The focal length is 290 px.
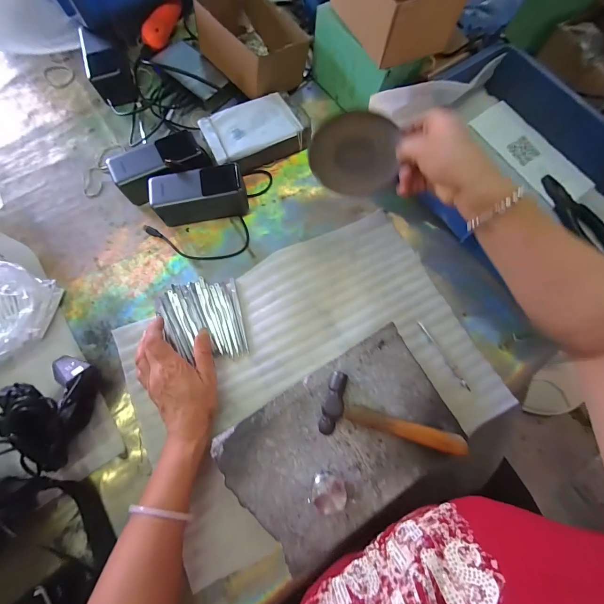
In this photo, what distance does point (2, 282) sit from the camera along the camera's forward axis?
40.1 cm

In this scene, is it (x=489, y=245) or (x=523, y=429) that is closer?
(x=489, y=245)

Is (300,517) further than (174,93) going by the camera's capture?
No

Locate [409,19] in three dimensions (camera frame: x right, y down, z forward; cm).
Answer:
(13.1, -34.3, 35.5)

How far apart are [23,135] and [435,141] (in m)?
0.657

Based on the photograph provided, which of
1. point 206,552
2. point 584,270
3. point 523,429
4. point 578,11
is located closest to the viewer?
point 584,270

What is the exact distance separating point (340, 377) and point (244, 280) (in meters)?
0.195

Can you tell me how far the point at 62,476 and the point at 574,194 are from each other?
0.838 meters

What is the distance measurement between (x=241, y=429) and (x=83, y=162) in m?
0.497

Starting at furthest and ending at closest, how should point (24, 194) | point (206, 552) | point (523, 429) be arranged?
1. point (523, 429)
2. point (24, 194)
3. point (206, 552)

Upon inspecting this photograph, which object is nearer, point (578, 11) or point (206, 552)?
point (206, 552)

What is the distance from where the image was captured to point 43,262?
1.401ft

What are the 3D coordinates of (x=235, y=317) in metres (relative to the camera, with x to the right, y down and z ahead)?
(-0.092, 0.021, 0.406)

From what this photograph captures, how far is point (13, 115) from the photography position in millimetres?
508

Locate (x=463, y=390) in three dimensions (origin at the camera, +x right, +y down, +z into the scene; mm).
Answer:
(215, 118, 389)

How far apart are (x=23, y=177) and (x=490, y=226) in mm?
678

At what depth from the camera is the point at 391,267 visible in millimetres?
427

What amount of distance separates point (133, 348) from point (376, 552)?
1.174 ft

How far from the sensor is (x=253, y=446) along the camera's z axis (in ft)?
1.026

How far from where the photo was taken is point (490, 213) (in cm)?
28.8

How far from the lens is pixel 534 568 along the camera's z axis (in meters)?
0.194

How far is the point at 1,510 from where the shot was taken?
27.9 cm

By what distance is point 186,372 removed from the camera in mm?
337
